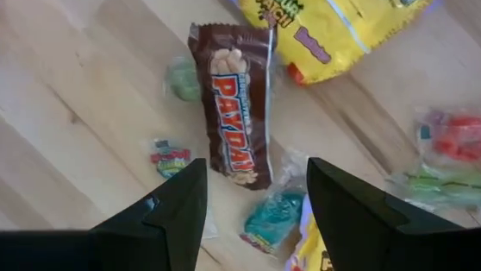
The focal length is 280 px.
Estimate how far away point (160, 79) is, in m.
0.175
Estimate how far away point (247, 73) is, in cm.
12.8
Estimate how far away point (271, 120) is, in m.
0.171
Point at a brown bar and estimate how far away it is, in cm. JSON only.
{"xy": [232, 105], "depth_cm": 13.6}
